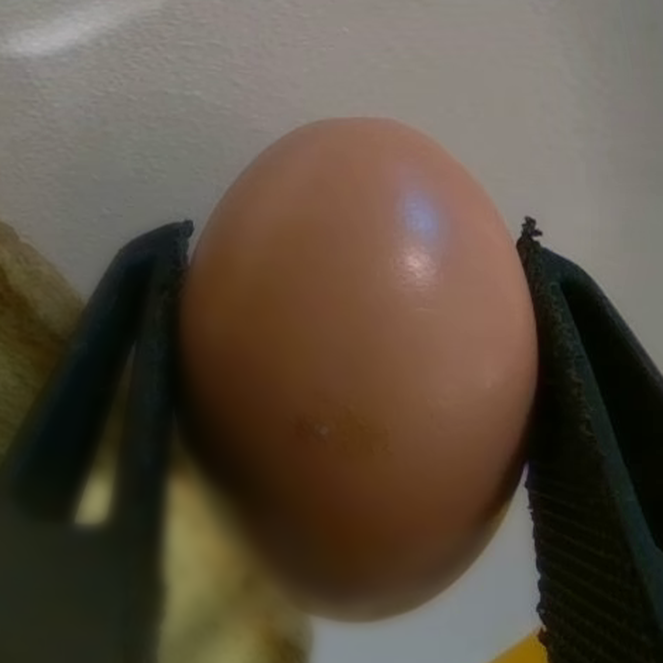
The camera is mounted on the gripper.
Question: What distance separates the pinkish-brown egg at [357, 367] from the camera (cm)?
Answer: It's roughly 9.0 cm from the lens.

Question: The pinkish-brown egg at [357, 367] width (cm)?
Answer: I'd estimate 3.9 cm.

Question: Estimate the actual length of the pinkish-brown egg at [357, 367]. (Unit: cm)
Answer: Estimated 5.7 cm.

